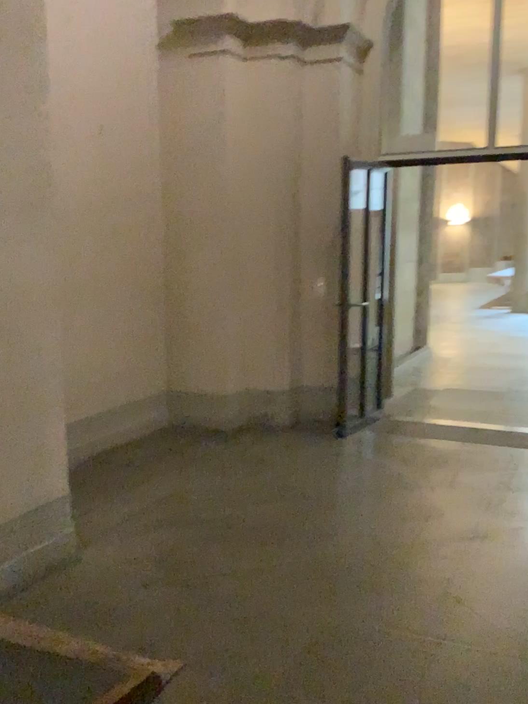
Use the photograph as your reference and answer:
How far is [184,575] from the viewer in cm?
352

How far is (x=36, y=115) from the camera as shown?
3294 millimetres

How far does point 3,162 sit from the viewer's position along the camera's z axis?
3.16 m

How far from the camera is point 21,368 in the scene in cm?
332

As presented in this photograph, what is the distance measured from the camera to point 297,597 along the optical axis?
332 cm

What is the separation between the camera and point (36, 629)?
289cm

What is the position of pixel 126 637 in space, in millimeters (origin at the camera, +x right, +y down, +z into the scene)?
(-531, 1105, 2944)

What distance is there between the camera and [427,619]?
313 cm

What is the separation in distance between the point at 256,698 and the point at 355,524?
5.59 feet

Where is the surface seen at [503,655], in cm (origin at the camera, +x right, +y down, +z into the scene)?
(89, 112, 286)

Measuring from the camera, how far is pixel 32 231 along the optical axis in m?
3.34

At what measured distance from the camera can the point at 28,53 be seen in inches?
128

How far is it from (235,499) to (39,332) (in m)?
1.70

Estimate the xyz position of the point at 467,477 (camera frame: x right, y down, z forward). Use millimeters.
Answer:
(1285, 796, 4928)
